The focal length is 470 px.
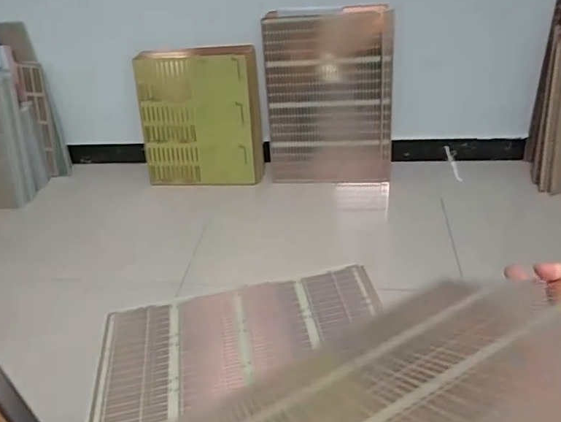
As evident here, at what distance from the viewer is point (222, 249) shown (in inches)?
80.21

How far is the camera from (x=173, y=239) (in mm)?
2063

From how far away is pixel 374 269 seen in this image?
5.971ft

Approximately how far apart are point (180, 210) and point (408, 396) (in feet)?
6.083

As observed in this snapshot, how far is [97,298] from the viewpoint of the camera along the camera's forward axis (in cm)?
206.4

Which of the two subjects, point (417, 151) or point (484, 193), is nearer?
point (484, 193)

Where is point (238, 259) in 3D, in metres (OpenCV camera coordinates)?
(-0.179, 0.208, 2.032)

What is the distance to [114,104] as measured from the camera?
7.936 feet

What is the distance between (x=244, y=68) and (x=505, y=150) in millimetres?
1020

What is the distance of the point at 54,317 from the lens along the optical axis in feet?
6.513

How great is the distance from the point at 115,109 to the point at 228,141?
1.004 meters

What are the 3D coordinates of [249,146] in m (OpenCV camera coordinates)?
(-0.117, -0.240, 1.736)

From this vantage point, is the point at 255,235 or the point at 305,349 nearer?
the point at 305,349

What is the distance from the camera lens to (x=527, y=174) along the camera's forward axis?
5.503ft

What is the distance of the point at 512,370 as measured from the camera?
0.244m

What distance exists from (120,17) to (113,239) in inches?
40.94

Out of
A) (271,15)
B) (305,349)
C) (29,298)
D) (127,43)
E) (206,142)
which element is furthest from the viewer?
(127,43)

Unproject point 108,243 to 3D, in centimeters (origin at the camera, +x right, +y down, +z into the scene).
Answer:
(-76.5, 14.3, 209.2)

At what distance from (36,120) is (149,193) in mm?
534

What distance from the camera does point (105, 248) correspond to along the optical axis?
208.7 cm

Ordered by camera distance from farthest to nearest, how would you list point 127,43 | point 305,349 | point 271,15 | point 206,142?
point 127,43, point 206,142, point 271,15, point 305,349

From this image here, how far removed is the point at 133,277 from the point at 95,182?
449 millimetres

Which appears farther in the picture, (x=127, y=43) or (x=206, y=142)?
(x=127, y=43)
